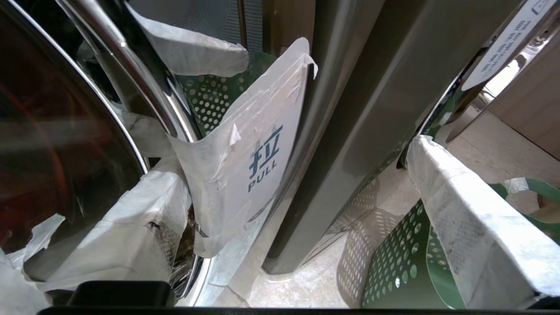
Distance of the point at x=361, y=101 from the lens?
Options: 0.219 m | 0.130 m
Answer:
0.219 m
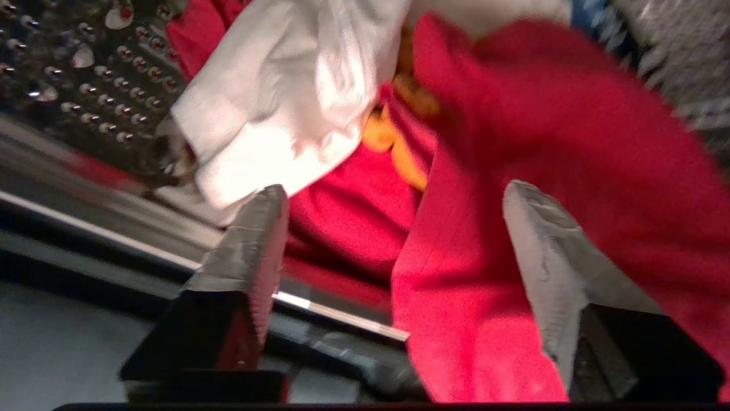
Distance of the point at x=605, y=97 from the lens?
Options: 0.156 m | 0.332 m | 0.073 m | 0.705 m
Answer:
0.156 m
